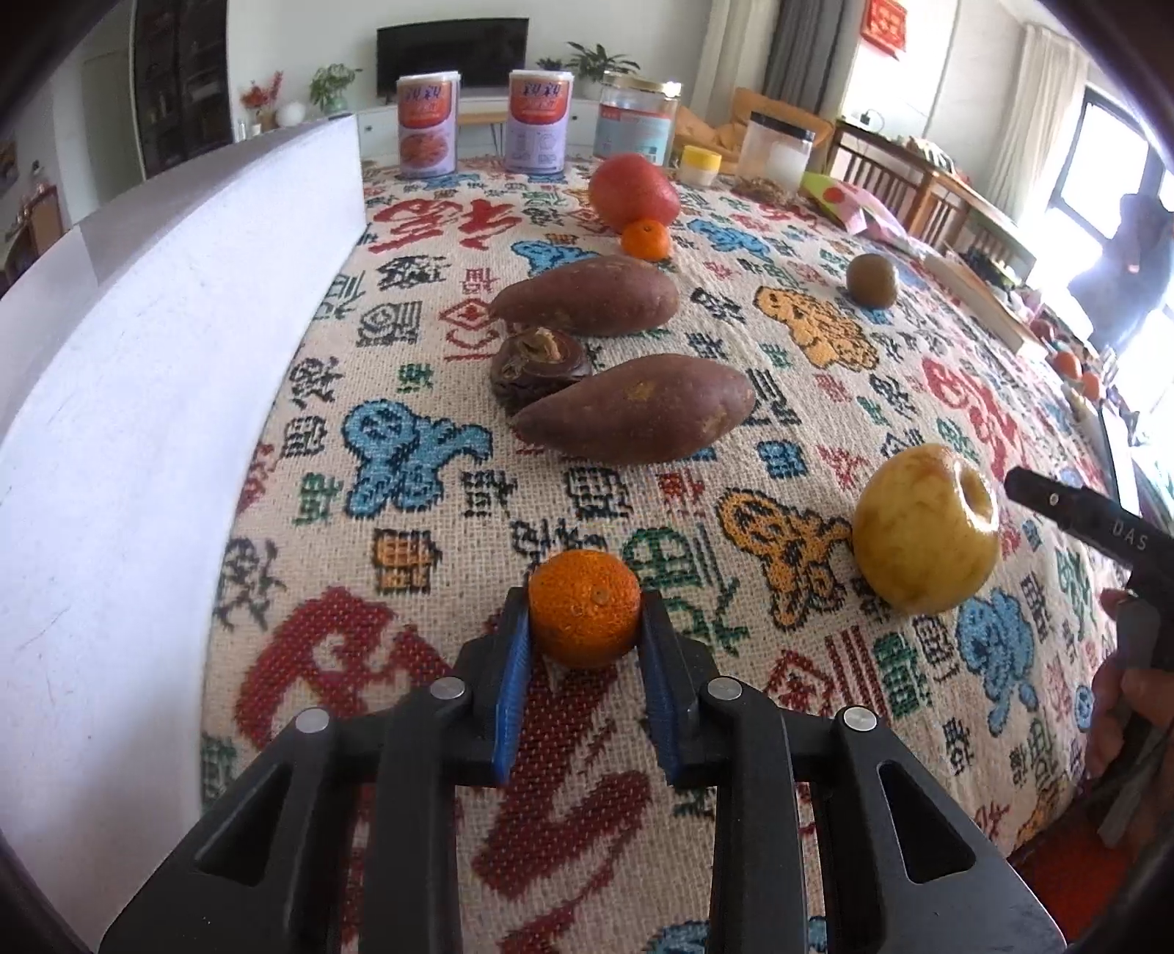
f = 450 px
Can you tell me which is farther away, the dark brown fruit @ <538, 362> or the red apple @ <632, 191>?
The red apple.
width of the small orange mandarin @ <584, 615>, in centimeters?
About 2.7 centimeters.
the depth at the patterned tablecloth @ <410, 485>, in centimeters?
Approximately 15.5 centimeters.
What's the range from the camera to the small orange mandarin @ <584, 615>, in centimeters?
10.4 centimeters from the camera.
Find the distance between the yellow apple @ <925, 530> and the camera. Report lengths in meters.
0.115 meters from the camera.
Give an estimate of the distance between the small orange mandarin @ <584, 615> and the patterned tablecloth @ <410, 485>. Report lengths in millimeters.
About 86 millimeters, straight-line.
